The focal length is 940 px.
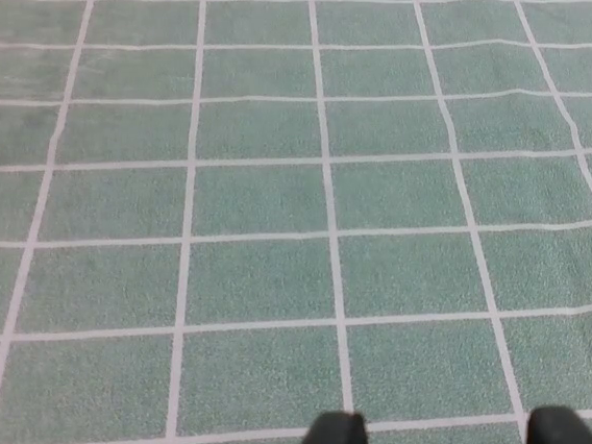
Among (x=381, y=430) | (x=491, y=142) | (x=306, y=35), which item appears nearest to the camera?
(x=381, y=430)

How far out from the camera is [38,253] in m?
0.314

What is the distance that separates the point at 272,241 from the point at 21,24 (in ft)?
0.565

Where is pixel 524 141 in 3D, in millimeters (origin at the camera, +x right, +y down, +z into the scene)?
(87, -31, 354)

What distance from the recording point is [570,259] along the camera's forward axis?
30.7cm

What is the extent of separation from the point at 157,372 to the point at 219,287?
3.7cm

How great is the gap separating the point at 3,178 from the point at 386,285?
14.0 cm

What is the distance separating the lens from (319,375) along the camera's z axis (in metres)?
0.273

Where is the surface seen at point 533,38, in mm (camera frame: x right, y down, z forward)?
(104, -81, 409)

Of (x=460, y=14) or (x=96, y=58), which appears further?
(x=460, y=14)

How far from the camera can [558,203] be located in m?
0.328

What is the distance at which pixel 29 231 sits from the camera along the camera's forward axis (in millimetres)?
322

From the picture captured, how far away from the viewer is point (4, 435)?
26.2 centimetres

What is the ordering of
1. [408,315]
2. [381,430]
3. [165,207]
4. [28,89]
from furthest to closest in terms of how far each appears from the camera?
[28,89], [165,207], [408,315], [381,430]

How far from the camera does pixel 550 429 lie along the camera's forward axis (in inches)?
4.13

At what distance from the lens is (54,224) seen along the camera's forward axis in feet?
1.063

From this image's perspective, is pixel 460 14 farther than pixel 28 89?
Yes

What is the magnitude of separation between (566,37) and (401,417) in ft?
0.727

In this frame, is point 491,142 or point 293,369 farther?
point 491,142

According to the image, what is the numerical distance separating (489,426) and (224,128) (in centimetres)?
16.0

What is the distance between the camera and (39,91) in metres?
0.381

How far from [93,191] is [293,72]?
3.95 inches

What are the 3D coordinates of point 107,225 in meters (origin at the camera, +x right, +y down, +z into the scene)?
(-0.062, 0.001, 0.323)
